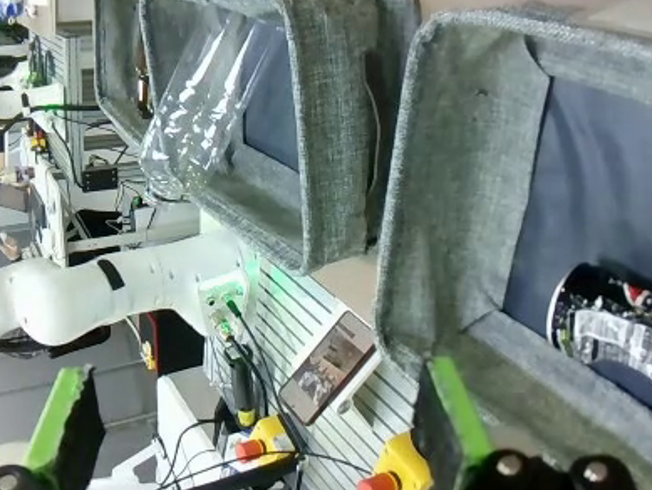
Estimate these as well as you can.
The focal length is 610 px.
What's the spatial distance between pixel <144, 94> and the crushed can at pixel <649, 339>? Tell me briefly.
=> 83.1cm or so.
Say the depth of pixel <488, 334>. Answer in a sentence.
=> I'd say 41.1cm.
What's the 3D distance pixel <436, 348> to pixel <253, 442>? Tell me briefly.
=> Estimated: 66.7cm.
